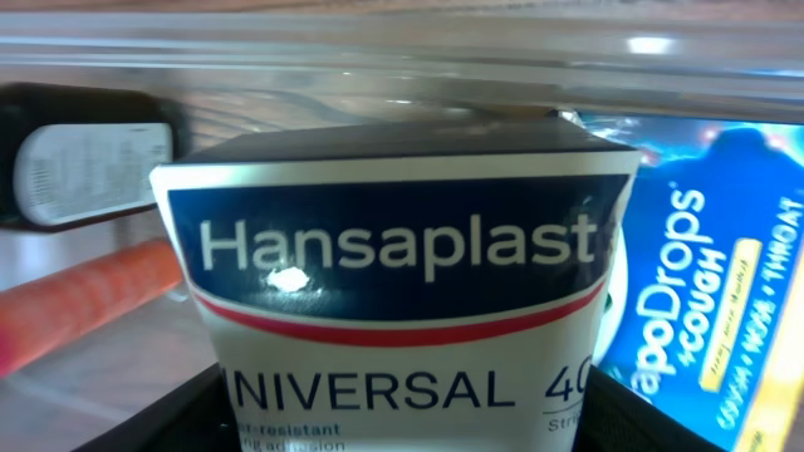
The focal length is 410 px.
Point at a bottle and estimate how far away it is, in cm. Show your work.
Pixel: (88, 137)
Edges: (94, 88), (94, 221)
Size in pixels = 221 - 88 = 133 px
Actual size ≈ 5.4 cm
Distance = focal length * actual size / size in pixels = 410 * 5.4 / 133 = 16.6 cm
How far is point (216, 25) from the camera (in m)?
0.184
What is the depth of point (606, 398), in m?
0.069
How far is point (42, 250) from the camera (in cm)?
24.4
